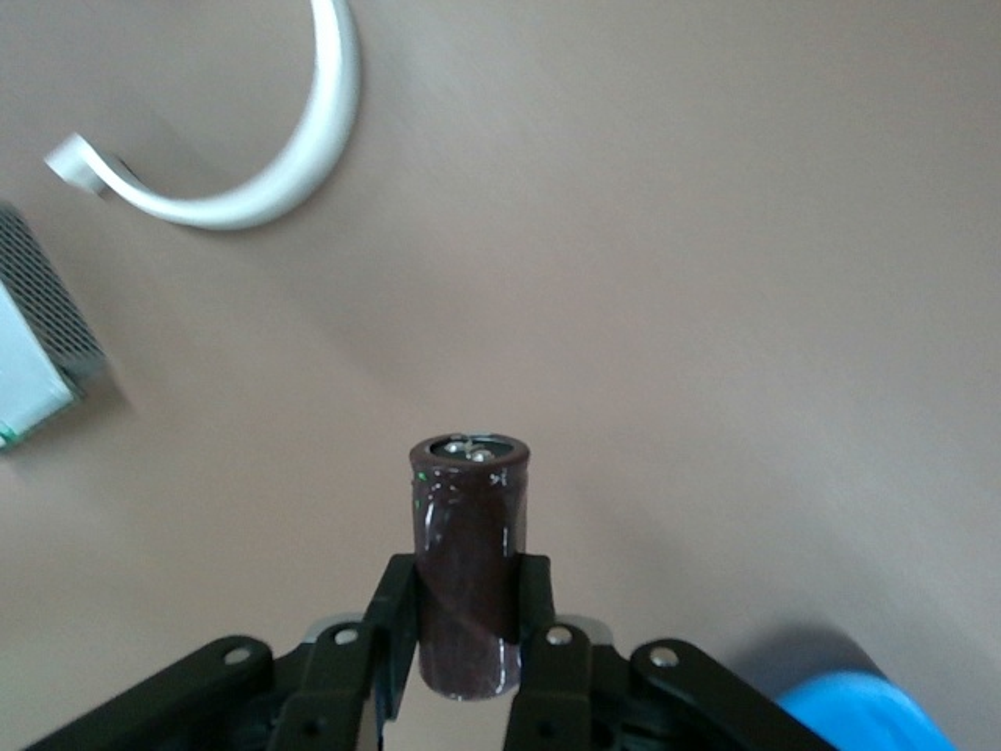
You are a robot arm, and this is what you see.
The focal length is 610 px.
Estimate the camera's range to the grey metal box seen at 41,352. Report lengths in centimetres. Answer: 32.3 centimetres
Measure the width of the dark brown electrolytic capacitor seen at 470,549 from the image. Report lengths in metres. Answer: 0.026 metres
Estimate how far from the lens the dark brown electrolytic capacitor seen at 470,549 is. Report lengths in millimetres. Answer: 142 millimetres
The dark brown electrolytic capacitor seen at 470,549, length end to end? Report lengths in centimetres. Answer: 6.4 centimetres
